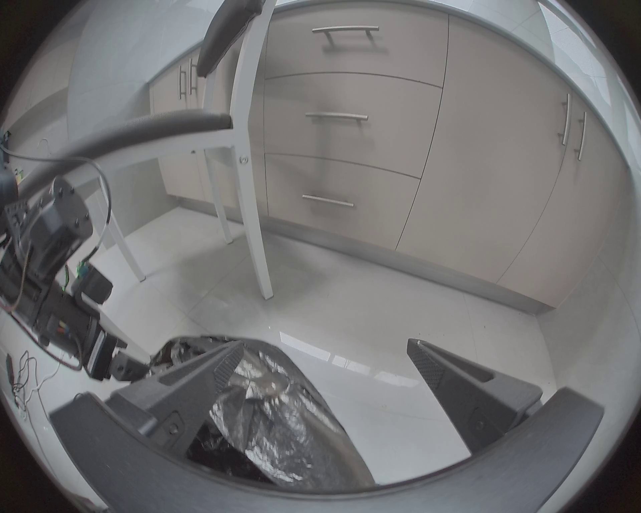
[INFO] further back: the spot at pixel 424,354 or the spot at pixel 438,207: The spot at pixel 438,207.
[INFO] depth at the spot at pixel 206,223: 77 centimetres.
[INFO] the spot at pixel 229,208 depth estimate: 75 centimetres.
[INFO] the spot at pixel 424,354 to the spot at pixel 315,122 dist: 50 centimetres.
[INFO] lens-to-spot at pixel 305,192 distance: 51 centimetres.
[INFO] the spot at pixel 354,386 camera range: 31 centimetres.
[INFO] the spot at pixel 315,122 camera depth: 37 centimetres.
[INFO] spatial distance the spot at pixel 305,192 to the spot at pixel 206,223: 59 centimetres.
